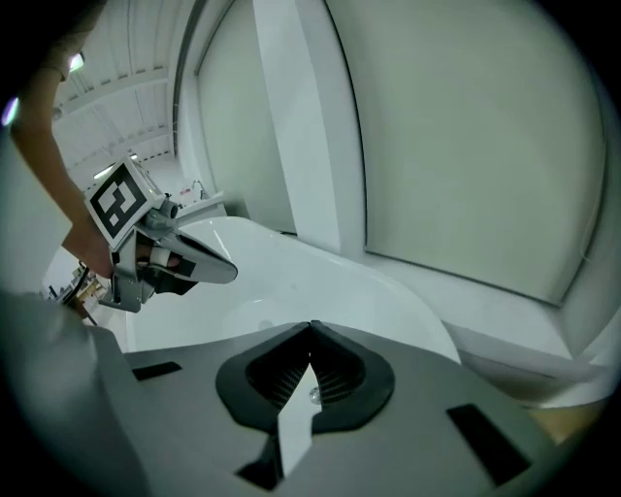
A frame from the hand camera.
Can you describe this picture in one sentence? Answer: A fisheye view from a gripper shows a white bathtub beside pale covered panels, with a person's hand holding another gripper device marked with a black-and-white square pattern on the left.
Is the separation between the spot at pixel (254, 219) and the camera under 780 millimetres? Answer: no
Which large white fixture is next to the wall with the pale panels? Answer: The bathtub
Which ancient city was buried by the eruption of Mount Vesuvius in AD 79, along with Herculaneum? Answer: Pompeii
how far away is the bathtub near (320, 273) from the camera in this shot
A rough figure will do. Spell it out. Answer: four hundred eighty-three millimetres
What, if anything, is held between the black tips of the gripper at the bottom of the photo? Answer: The gripper does not appear to be holding anything.
